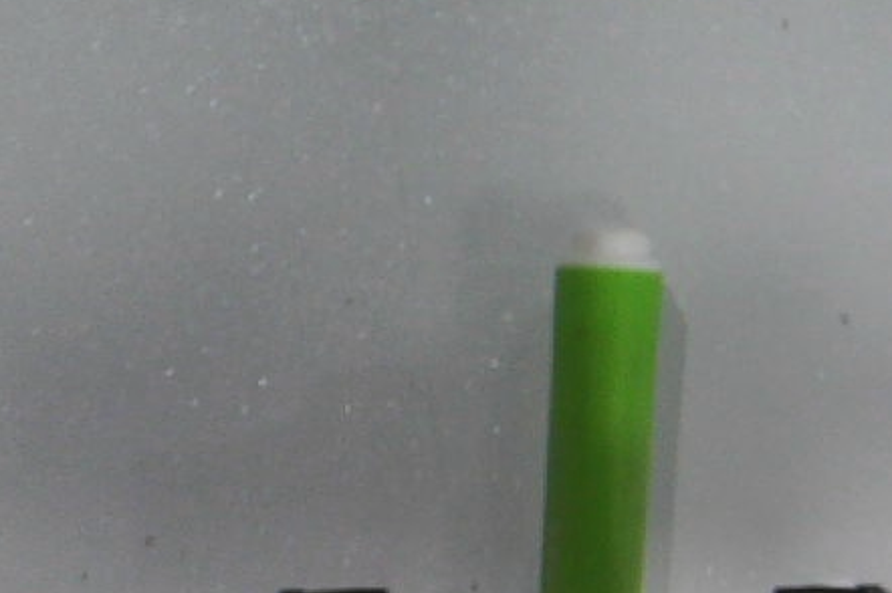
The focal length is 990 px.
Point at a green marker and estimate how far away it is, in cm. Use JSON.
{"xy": [608, 291], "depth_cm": 14.0}
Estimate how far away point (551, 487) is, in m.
0.148
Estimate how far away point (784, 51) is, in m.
0.153
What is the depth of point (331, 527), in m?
0.158
